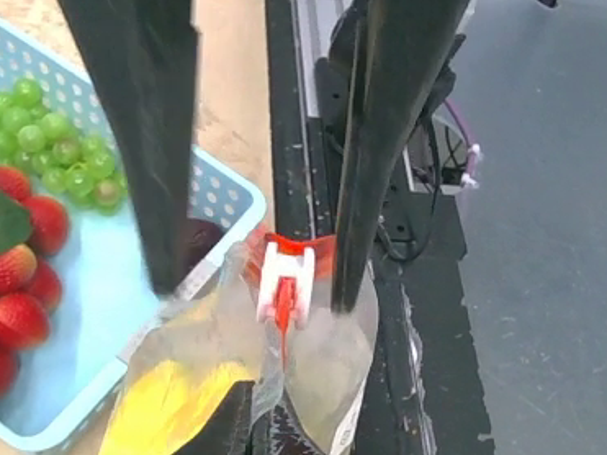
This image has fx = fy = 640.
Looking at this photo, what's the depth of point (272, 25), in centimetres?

64.3 centimetres.

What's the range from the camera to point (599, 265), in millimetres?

549 millimetres.

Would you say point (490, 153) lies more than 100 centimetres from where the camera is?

No.

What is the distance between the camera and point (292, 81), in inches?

23.8 inches.

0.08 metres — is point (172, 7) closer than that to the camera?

No.

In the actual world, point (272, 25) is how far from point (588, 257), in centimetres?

36.7 centimetres.

